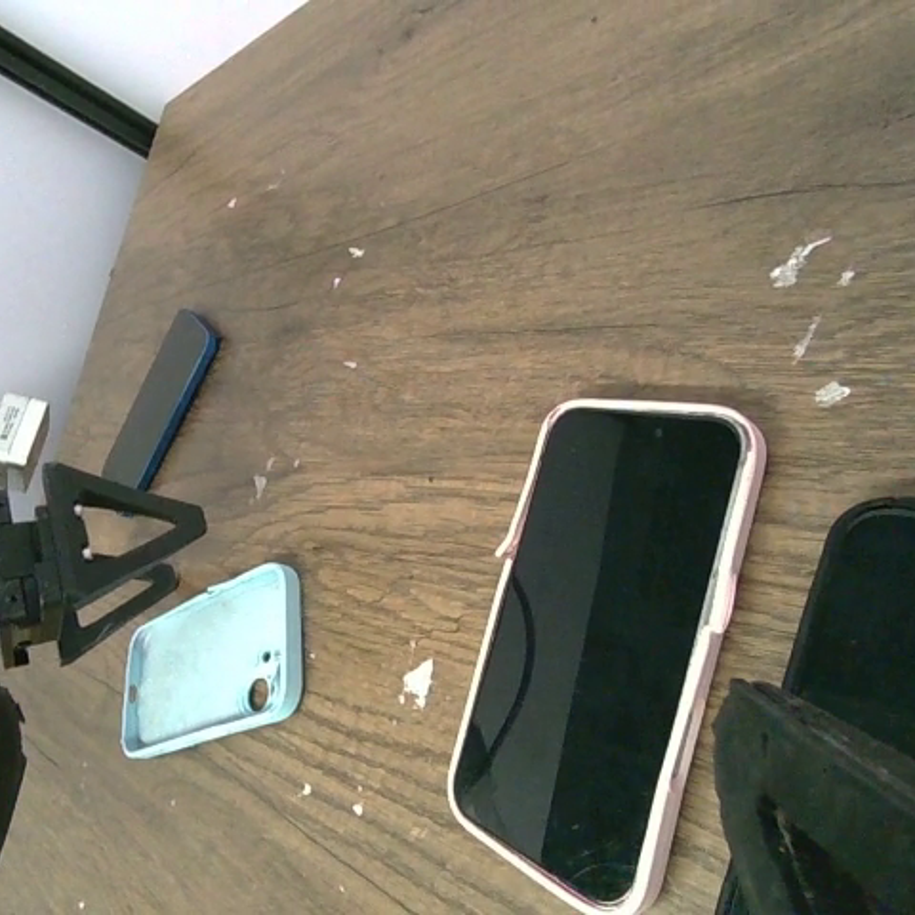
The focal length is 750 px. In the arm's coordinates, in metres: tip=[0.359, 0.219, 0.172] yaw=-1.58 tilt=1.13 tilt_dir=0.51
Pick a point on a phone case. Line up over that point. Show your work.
Phone case: pixel (666, 809)
Where the gripper would land: (803, 781)
Error right in the picture ≈ -0.032 m
Error up in the picture ≈ -0.006 m
Picture right, in the arm's axes = (cos(yaw), sin(yaw)) = (cos(-1.58), sin(-1.58)) = (-0.009, -1.000)
Picture up, in the arm's axes = (-sin(yaw), cos(yaw)) = (1.000, -0.009)
Move = error right × picture right + error up × picture up = -0.032 × (-0.009, -1.000) + (-0.006) × (1.000, -0.009) = (-0.006, 0.032) m
Goal = tip + move = (0.359, 0.219) + (-0.006, 0.032) = (0.353, 0.251) m
Distance to move = √((-0.006)² + 0.032²) = 0.033 m
Lined up before moving (within 0.02 m)? 0.033 ≥ 0.02, so no
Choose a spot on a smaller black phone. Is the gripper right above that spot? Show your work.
Smaller black phone: pixel (881, 643)
Where the gripper would land: (803, 781)
Error right in the picture ≈ 0.029 m
Error up in the picture ≈ 0.029 m
Picture right, in the arm's axes = (cos(yaw), sin(yaw)) = (cos(-1.58), sin(-1.58)) = (-0.009, -1.000)
Picture up, in the arm's axes = (-sin(yaw), cos(yaw)) = (1.000, -0.009)
Move = error right × picture right + error up × picture up = 0.029 × (-0.009, -1.000) + 0.029 × (1.000, -0.009) = (0.029, -0.029) m
Goal = tip + move = (0.359, 0.219) + (0.029, -0.029) = (0.388, 0.190) m
Distance to move = √(0.029² + (-0.029)²) = 0.041 m
Lined up (within 0.02 m)? 0.041 ≥ 0.02, so no
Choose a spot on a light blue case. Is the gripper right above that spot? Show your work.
Light blue case: pixel (203, 662)
Where the gripper would land: (803, 781)
Error right in the picture ≈ -0.288 m
Error up in the picture ≈ 0.070 m
Picture right, in the arm's axes = (cos(yaw), sin(yaw)) = (cos(-1.58), sin(-1.58)) = (-0.009, -1.000)
Picture up, in the arm's axes = (-sin(yaw), cos(yaw)) = (1.000, -0.009)
Move = error right × picture right + error up × picture up = -0.288 × (-0.009, -1.000) + 0.070 × (1.000, -0.009) = (0.073, 0.287) m
Goal = tip + move = (0.359, 0.219) + (0.073, 0.287) = (0.432, 0.506) m
Distance to move = √(0.073² + 0.287²) = 0.296 m
Lined up (within 0.02 m)? 0.296 ≥ 0.02, so no
